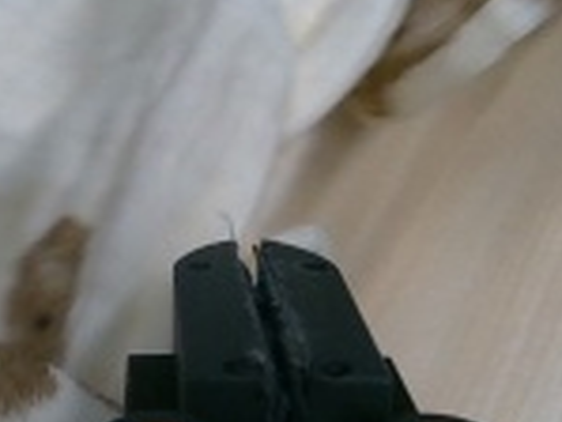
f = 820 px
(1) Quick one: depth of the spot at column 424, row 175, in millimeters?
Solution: 185 millimeters
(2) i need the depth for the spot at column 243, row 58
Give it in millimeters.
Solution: 153 millimeters
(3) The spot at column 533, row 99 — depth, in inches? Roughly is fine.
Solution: 8 inches
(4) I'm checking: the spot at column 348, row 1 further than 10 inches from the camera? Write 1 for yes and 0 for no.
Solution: 0
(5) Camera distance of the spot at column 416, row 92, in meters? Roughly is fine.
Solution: 0.17 meters
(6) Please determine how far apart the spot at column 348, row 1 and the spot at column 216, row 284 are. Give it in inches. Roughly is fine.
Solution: 4 inches
